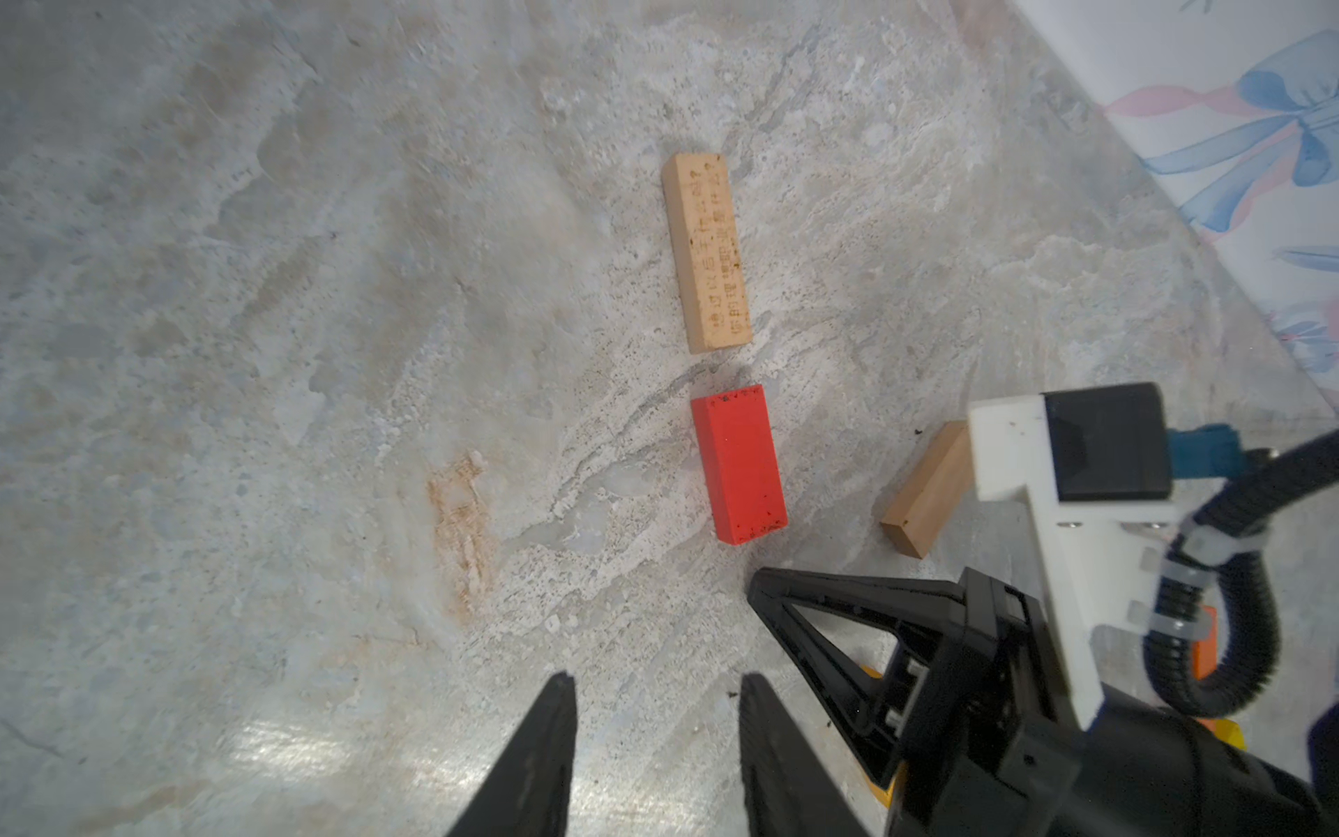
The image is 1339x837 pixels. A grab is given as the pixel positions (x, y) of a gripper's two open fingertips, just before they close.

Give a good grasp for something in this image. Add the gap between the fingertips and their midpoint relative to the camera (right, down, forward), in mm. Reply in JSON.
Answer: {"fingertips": [[652, 264], [746, 258]], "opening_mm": 46, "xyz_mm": [18, -66, 202]}

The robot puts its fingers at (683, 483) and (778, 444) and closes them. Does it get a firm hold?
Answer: Yes

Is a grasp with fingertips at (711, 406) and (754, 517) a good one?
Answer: No

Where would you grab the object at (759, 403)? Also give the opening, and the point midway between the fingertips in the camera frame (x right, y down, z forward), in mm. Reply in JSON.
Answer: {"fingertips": [[683, 479], [779, 448]], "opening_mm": 51, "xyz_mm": [32, 15, 206]}

